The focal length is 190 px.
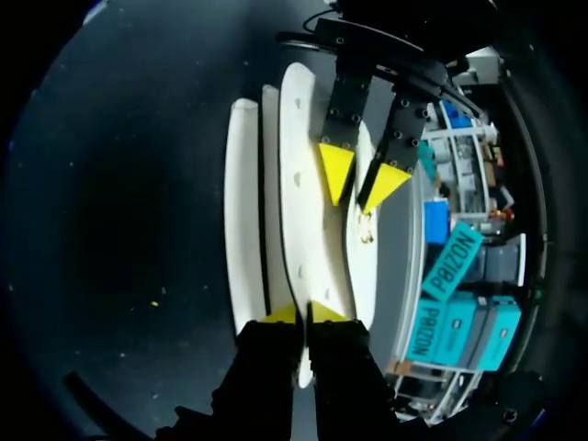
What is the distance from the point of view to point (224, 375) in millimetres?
110

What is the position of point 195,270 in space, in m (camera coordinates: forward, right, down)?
(0.104, -0.066, 0.026)

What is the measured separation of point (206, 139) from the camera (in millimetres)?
107

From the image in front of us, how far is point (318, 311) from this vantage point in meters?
0.10

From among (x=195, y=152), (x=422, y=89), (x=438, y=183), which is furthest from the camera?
(x=438, y=183)

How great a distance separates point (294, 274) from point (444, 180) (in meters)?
2.78

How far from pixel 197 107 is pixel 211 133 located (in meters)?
0.02

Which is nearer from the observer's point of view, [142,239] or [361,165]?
[142,239]

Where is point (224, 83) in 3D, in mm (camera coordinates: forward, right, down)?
(110, -60, -111)

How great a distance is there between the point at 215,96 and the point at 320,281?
0.493ft

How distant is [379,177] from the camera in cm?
10.8

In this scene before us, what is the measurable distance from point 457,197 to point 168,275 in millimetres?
2769

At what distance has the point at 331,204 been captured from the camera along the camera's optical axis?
126 mm

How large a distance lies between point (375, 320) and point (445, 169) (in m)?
2.64

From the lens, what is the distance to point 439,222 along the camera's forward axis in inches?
27.73

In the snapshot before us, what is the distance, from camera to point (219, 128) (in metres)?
0.11

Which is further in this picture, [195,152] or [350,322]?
[195,152]

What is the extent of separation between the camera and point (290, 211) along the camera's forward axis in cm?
9.9

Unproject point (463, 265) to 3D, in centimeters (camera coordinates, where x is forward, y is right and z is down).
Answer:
(60.6, 67.9, 15.9)

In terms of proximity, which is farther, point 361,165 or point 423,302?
point 423,302

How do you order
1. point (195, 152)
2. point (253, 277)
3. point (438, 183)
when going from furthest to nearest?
1. point (438, 183)
2. point (253, 277)
3. point (195, 152)

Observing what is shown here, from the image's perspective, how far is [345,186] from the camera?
0.407 ft

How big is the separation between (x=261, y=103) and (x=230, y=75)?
0.124ft
